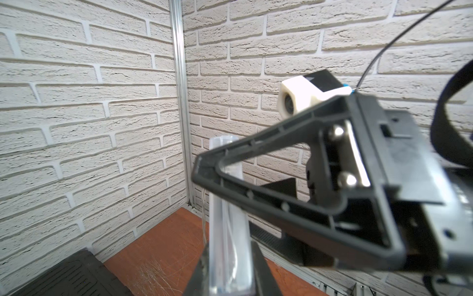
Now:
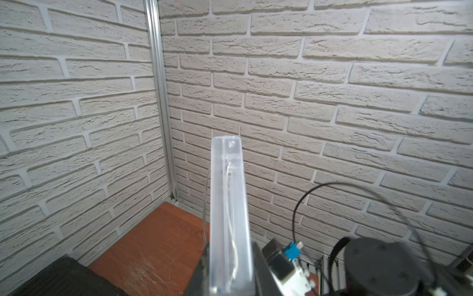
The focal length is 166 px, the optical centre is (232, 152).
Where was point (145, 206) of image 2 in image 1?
[163, 210]
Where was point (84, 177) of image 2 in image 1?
[108, 175]
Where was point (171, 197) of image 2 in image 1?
[188, 203]
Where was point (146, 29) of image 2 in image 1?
[171, 42]
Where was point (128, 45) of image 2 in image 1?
[154, 56]
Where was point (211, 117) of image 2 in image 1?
[227, 121]
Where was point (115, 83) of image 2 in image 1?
[141, 89]
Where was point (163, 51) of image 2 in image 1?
[186, 61]
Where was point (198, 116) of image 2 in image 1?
[216, 121]
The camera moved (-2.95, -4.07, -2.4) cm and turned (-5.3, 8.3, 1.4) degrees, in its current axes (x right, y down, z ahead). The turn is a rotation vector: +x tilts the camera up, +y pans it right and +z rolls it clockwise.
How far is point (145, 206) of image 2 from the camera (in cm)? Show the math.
Same point in image 1: (163, 210)
Lens distortion: small
Without the rotation = (163, 210) rotated by (5.3, -8.3, -1.4) degrees = (137, 199)
Parallax in x = 137 - 145 = -8 px, too small to triangulate
Depth by eye ~ 76.1 cm
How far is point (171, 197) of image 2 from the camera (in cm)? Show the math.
Same point in image 1: (188, 203)
Lens distortion: small
Without the rotation = (188, 203) rotated by (5.3, -8.3, -1.4) degrees = (164, 190)
Parallax in x = 164 - 171 = -7 px, too small to triangulate
Depth by eye ~ 88.4 cm
